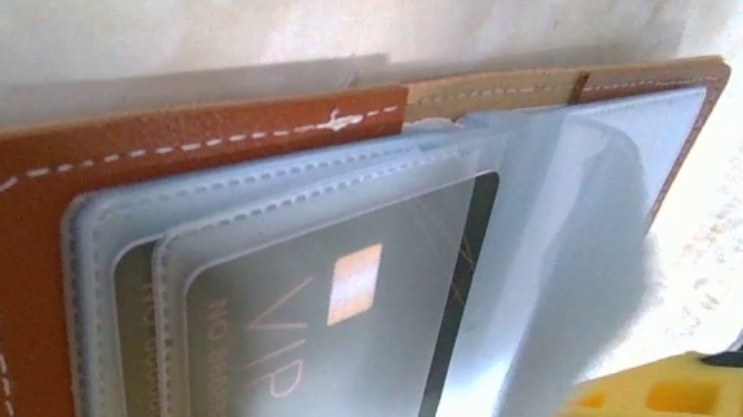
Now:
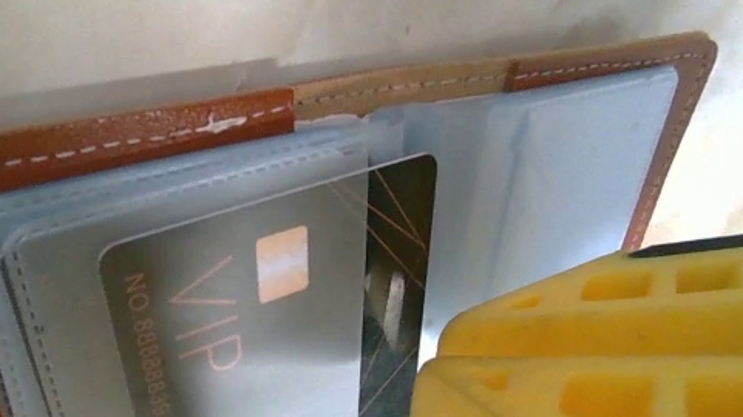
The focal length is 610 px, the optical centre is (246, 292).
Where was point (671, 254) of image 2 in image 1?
moved
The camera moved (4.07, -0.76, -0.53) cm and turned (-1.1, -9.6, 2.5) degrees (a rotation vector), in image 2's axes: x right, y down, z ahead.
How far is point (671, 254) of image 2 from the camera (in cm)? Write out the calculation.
Match in image 1: it moved, so can't triangulate
Estimated depth ≈ 10.2 cm
